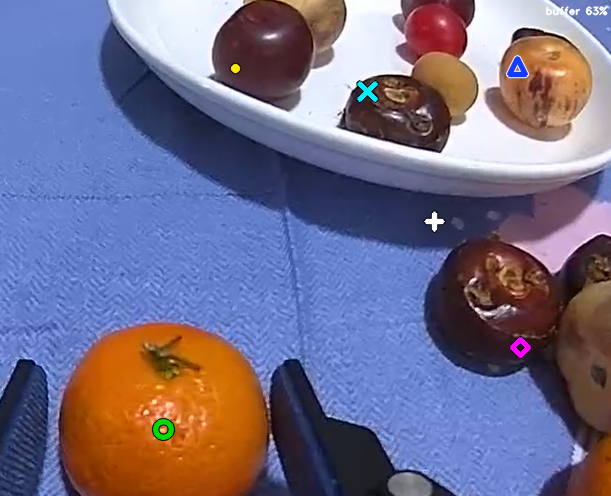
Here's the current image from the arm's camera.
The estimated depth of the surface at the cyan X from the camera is 8.0 inches.
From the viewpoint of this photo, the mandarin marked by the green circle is 3.9 inches away.
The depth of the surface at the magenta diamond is 6.3 inches.
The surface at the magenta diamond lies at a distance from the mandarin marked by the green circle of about 4.2 inches.
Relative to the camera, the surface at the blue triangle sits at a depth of 9.3 inches.
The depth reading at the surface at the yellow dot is 8.0 inches.
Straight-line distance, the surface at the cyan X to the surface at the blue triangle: 3.2 inches.
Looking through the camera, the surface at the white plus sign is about 8.3 inches away.
